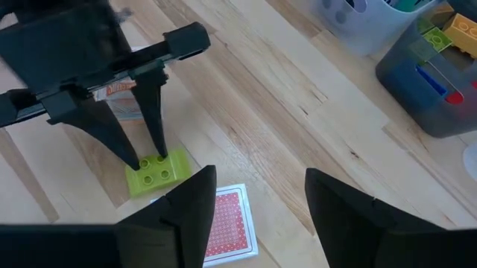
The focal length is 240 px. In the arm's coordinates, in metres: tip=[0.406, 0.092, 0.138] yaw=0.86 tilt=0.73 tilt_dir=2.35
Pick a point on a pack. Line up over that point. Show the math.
Pack: pixel (232, 216)
Spot straight below the gripper: (241, 204)
Offset right in the image ≈ -0.009 m
Offset up in the image ≈ -0.011 m
Image right, in the arm's axes = (cos(yaw), sin(yaw)) = (cos(0.86), sin(0.86)) = (0.652, 0.758)
Image up, in the arm's axes = (-sin(yaw), cos(yaw)) = (-0.758, 0.652)
Move = offset right × image right + offset up × image up = -0.009 × (0.652, 0.758) + (-0.011) × (-0.758, 0.652) = (0.002, -0.014) m
Goal = tip + move = (0.406, 0.092) + (0.002, -0.014) = (0.408, 0.078) m
Distance to move = √(0.002² + (-0.014)²) = 0.014 m
Lined up to begin with (within 0.02 m)? 0.014 < 0.02, so yes
